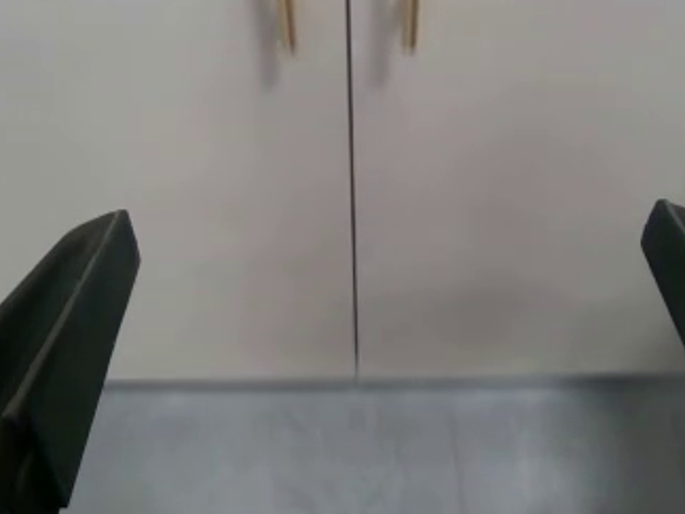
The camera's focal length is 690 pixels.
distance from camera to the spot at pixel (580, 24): 46.4 centimeters.
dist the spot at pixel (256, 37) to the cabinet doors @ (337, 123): 9.1 centimeters.
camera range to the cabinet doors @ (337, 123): 51.8 centimeters.
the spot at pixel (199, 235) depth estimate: 59.9 centimeters.
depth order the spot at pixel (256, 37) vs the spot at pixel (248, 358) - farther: The spot at pixel (248, 358).
